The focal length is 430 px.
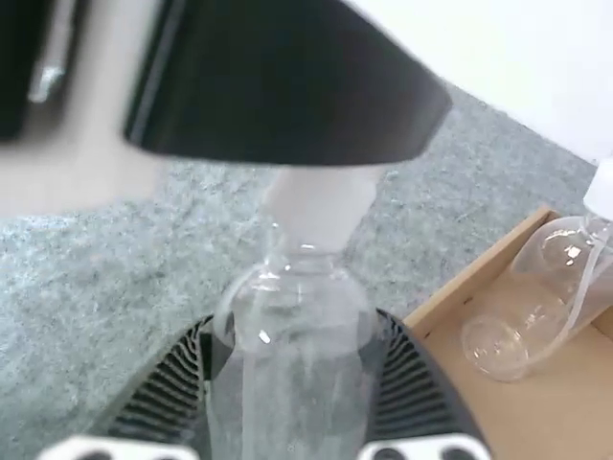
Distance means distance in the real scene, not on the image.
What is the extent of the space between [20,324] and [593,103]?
18.22 inches

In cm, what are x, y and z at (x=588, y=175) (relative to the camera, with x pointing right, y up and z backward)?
(25.1, 5.0, -39.8)

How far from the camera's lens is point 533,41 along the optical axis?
1.318ft

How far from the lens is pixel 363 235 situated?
30.8 cm

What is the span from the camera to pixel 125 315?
23.4 cm

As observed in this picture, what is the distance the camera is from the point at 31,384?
0.205 metres

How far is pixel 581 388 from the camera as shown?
257 mm

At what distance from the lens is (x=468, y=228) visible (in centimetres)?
33.3

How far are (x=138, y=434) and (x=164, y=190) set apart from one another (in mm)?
238

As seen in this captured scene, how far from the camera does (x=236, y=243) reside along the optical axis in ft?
0.910

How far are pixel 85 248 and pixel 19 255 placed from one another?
35mm

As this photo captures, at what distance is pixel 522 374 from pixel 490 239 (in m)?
0.107

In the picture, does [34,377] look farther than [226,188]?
No

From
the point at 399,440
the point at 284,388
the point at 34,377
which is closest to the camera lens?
the point at 399,440

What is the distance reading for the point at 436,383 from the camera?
0.093m

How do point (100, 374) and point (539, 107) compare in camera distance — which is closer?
point (100, 374)

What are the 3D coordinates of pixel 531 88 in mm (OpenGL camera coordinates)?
(209, 138, -421)

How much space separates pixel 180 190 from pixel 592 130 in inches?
14.42

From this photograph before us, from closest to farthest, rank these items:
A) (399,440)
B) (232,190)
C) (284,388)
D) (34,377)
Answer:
(399,440) < (284,388) < (34,377) < (232,190)

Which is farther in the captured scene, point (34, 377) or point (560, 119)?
point (560, 119)

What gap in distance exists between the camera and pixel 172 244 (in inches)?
10.58

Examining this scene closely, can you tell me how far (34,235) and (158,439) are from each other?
22.9cm

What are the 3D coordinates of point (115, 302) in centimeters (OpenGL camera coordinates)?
(-11.0, -3.9, -23.8)
